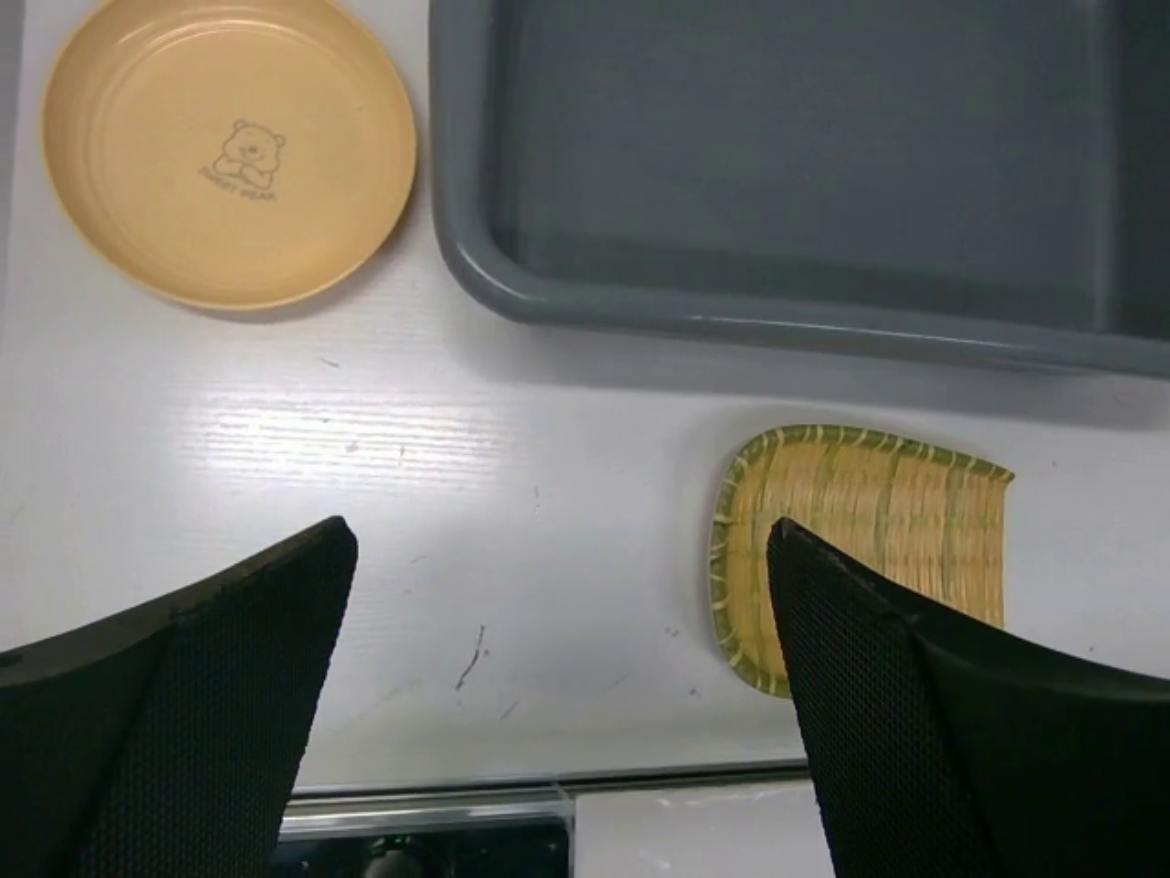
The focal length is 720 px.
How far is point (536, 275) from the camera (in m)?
0.302
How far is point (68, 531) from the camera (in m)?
0.394
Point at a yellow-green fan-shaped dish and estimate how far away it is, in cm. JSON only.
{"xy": [911, 507], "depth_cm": 47.2}
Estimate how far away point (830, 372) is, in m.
0.480
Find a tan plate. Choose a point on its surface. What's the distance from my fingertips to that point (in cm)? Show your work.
Where the fingertips would meet: pixel (555, 526), depth ≈ 14.9 cm
Tan plate: pixel (229, 141), depth ≈ 41.7 cm
Forward = object depth − fingertip depth = 41.7 − 14.9 = 26.8 cm
Right of the fingertips ≈ -20.3 cm
Down from the fingertips ≈ -19.5 cm
Distance = √(forward² + right² + down²) = √(26.8² + (-20.3)² + (-19.5)²) = 38.9 cm
